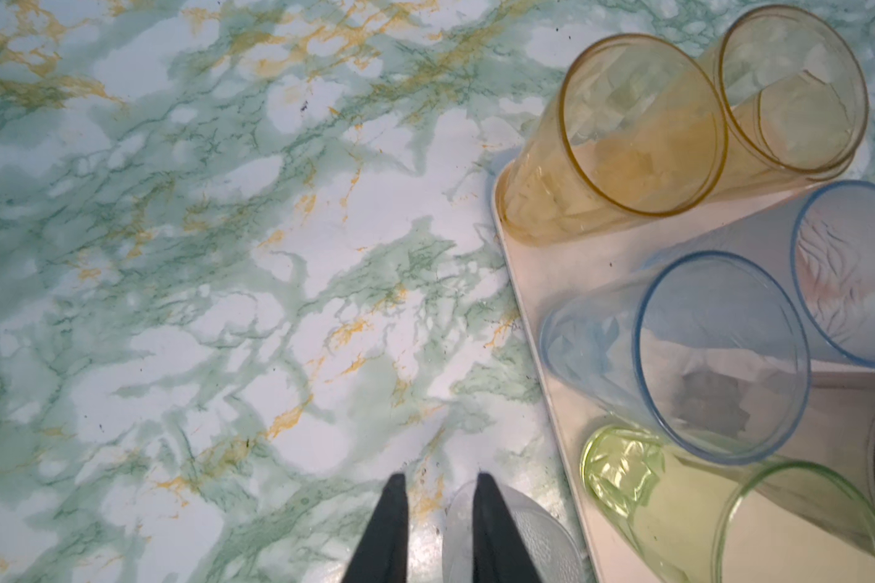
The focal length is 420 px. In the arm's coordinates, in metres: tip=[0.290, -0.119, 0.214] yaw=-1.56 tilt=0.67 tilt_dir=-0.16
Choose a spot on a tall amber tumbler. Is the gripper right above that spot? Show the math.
Tall amber tumbler: at (780, 66)
Spot straight below the gripper: (395, 394)
Offset right in the picture ~ 0.207 m
Offset up in the picture ~ 0.174 m
Picture right, in the arm's axes = (cos(yaw), sin(yaw)) = (cos(-1.56), sin(-1.56)) = (0.011, -1.000)
Picture up, in the arm's axes = (-sin(yaw), cos(yaw)) = (1.000, 0.011)
Move = offset right * picture right + offset up * picture up = 0.207 * (0.011, -1.000) + 0.174 * (1.000, 0.011) = (0.176, -0.205) m
Goal = tip + move = (0.290, -0.119) + (0.176, -0.205) = (0.466, -0.324) m
Distance to move = sqrt(0.176**2 + (-0.205)**2) = 0.270 m
Lined up (within 0.02 m)? 0.270 >= 0.02, so no
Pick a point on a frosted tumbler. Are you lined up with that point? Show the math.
Frosted tumbler: at (842, 244)
Spot straight below the gripper: (395, 394)
Offset right in the picture ~ 0.244 m
Offset up in the picture ~ 0.081 m
Picture right, in the arm's axes = (cos(yaw), sin(yaw)) = (cos(-1.56), sin(-1.56)) = (0.011, -1.000)
Picture up, in the arm's axes = (-sin(yaw), cos(yaw)) = (1.000, 0.011)
Move = offset right * picture right + offset up * picture up = 0.244 * (0.011, -1.000) + 0.081 * (1.000, 0.011) = (0.084, -0.243) m
Goal = tip + move = (0.290, -0.119) + (0.084, -0.243) = (0.374, -0.362) m
Distance to move = sqrt(0.084**2 + (-0.243)**2) = 0.257 m
Lined up (within 0.02 m)? 0.257 >= 0.02, so no
